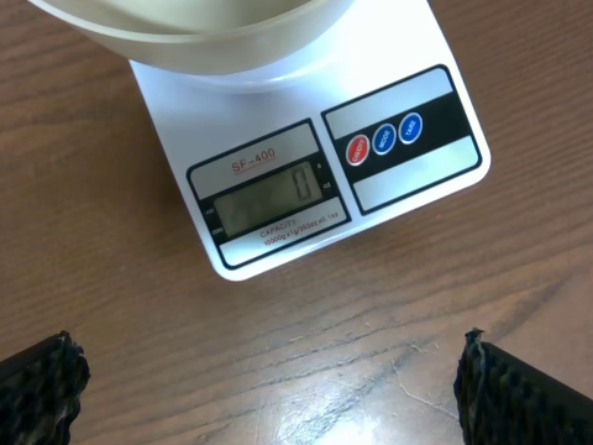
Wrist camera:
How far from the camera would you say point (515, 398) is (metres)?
around 0.08 metres

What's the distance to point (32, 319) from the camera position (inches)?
around 8 inches

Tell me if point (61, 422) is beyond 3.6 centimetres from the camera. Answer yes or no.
yes

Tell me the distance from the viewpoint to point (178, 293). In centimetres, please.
around 21 centimetres

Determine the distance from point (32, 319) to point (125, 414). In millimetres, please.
around 72 millimetres

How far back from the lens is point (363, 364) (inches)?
around 8 inches

